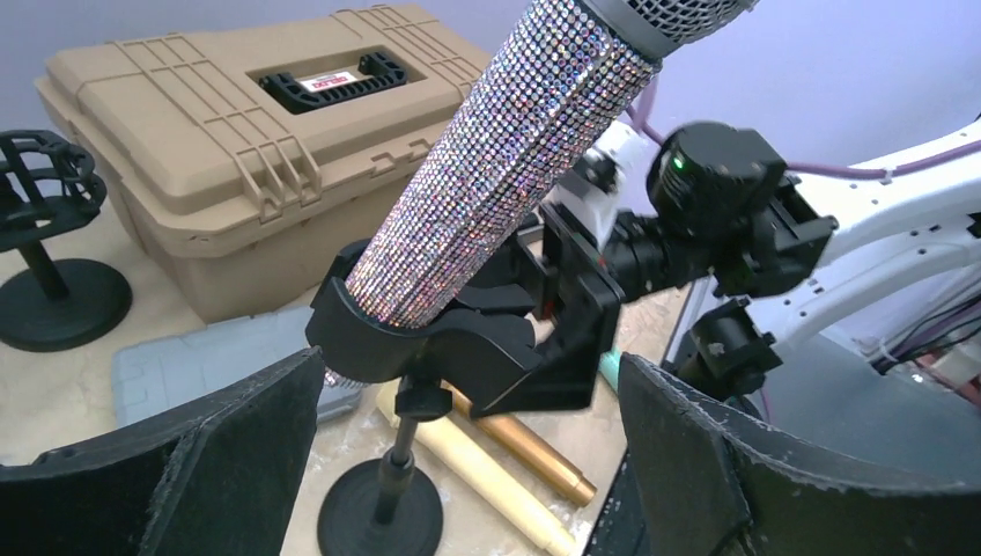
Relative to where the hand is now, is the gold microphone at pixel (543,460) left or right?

right

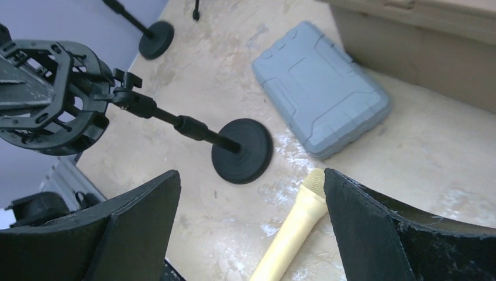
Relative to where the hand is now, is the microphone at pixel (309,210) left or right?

right

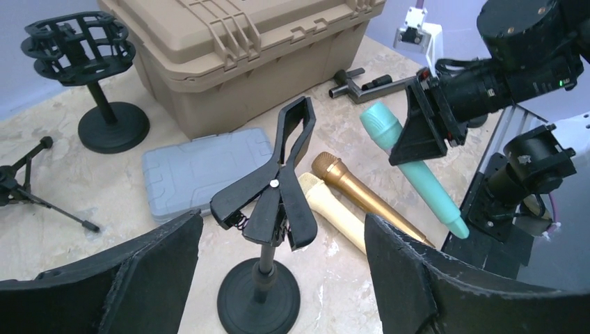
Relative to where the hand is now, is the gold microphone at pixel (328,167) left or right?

right

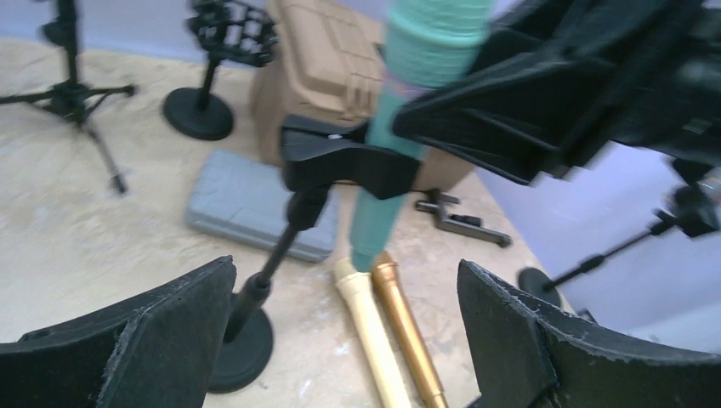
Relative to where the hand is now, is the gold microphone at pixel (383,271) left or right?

right

